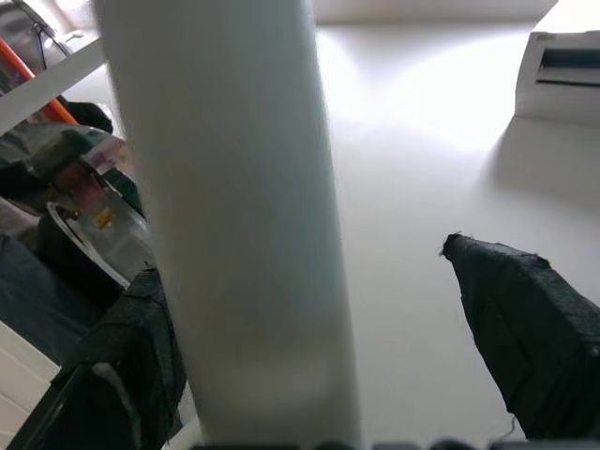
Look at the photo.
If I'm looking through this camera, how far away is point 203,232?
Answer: Looks like 6.3 centimeters.
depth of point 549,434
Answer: 6.6 centimeters.
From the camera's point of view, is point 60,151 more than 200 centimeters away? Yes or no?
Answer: No
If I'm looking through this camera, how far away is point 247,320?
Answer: 6.7 centimeters.
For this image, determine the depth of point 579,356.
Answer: Maybe 6.2 centimeters.
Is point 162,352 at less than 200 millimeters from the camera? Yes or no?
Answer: Yes
